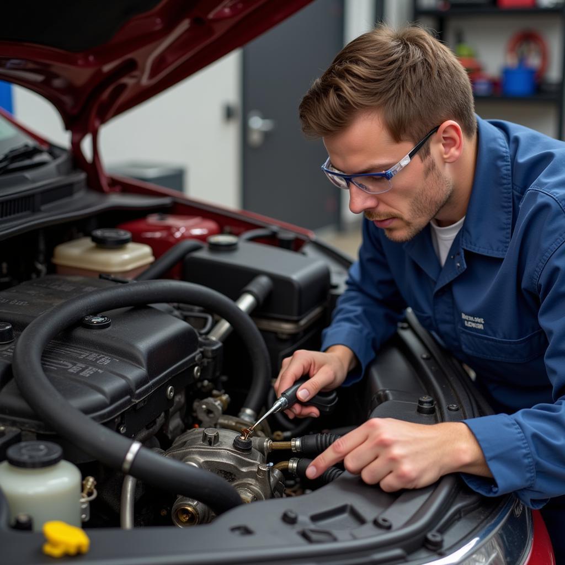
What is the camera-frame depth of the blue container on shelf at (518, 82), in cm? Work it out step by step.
Edges: (501, 80), (536, 80)
Physical span across the line of sight: about 26.6 cm
Span in pixels = 536 - 501 = 35 px
Focal length: about 740 px
Depth = focal length * physical span / span in pixels = 740 * 26.6 / 35 = 562.4 cm
